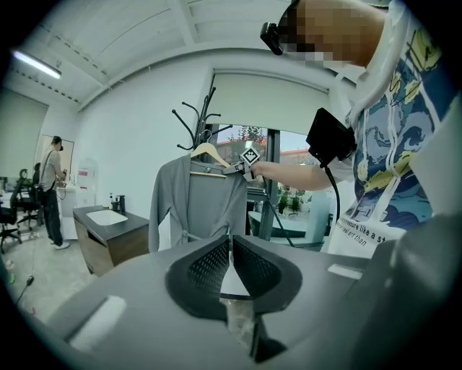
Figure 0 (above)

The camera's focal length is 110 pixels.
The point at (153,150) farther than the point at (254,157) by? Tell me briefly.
40.6 centimeters behind.
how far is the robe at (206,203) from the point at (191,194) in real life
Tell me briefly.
I'd say 8.7 centimeters.
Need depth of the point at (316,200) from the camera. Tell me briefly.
Looks like 114.0 centimeters.
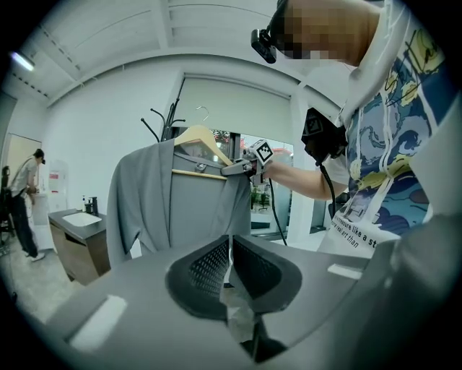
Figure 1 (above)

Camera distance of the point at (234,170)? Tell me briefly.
Around 36.4 centimeters.
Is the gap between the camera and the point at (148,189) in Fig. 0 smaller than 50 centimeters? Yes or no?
No
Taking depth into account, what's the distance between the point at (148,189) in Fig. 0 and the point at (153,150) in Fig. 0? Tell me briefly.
It comes to 38.2 centimeters.
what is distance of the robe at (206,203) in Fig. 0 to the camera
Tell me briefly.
I'd estimate 54.7 centimeters.
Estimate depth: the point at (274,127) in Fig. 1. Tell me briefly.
The camera is 121.0 centimeters from the point at (274,127) in Fig. 1.
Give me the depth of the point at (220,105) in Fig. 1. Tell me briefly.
110.2 centimeters.
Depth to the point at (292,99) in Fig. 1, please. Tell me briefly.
Maybe 123.1 centimeters.
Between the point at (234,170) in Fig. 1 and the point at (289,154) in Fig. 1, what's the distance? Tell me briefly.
Approximately 136.9 centimeters.
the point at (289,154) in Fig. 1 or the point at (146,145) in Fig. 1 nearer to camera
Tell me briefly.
The point at (146,145) in Fig. 1 is the nearer one.
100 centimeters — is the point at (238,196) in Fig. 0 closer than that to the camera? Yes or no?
Yes
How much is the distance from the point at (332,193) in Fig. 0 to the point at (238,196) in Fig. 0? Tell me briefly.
Around 136.5 centimeters.
